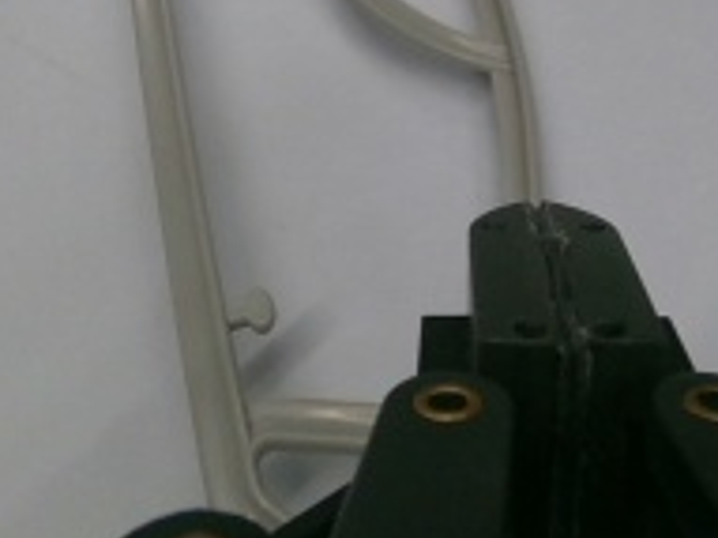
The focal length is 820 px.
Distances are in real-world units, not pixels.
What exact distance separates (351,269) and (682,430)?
0.429 ft

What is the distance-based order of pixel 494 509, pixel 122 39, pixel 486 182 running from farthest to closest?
1. pixel 122 39
2. pixel 486 182
3. pixel 494 509

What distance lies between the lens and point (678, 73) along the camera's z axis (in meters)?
0.209

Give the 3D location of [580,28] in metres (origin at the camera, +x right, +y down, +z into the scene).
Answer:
(0.063, -0.068, 0.222)

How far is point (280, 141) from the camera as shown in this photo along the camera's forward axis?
0.712 ft

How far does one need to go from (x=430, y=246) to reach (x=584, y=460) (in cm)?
11.7

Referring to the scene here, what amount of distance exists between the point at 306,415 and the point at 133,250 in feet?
0.229

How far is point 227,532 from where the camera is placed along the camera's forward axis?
6.4 cm

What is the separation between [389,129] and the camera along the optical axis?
0.214 m

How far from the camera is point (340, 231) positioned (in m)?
0.201

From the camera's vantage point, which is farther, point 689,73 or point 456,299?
point 689,73

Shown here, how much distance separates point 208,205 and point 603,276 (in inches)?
5.41

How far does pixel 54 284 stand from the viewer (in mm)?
206

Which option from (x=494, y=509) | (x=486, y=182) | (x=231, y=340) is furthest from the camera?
(x=486, y=182)

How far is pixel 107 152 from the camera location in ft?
0.734

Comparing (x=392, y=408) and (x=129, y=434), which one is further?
(x=129, y=434)

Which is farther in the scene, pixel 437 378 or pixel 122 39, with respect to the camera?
pixel 122 39

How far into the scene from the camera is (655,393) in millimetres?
74

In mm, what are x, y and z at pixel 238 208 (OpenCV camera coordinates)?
(-29, -15, 208)

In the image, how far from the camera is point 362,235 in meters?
0.199

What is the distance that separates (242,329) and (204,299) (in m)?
0.016

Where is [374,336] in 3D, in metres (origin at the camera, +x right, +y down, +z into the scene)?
(0.004, 0.015, 0.186)

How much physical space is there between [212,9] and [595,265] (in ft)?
0.601
